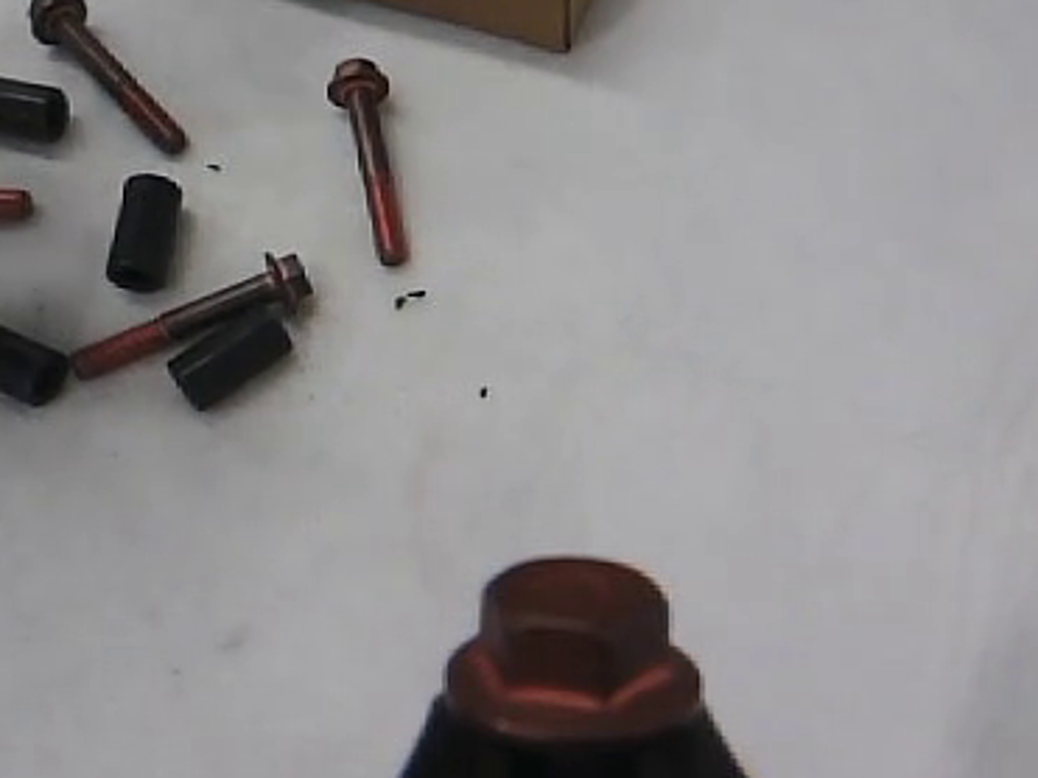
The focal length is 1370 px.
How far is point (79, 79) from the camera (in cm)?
45.7
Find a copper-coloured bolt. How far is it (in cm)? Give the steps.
Position in the image: (283, 284)
Edge pixels: (73, 353), (306, 274)
Size in pixels = sqrt((306 - 73)^2 + (353 - 274)^2) = 246 px
Real size: about 7.2 cm
Distance = focal length * real size / size in pixels = 1370 * 7.2 / 246 = 40.1 cm
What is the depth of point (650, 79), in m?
0.460
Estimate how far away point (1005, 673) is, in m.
0.371
